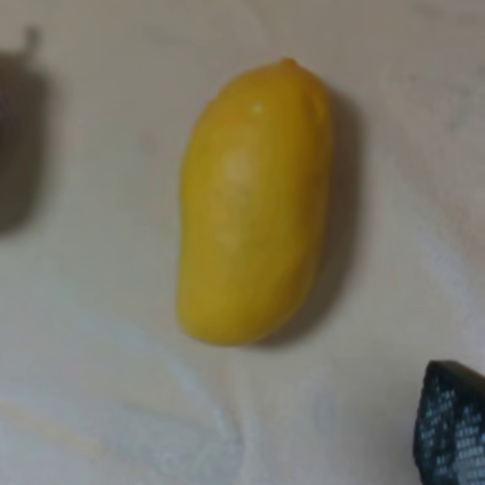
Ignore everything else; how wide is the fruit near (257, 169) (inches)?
Around 2.3 in, I'd say.
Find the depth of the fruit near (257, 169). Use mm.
Around 238 mm.
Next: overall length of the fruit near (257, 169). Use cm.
11.1 cm or so.
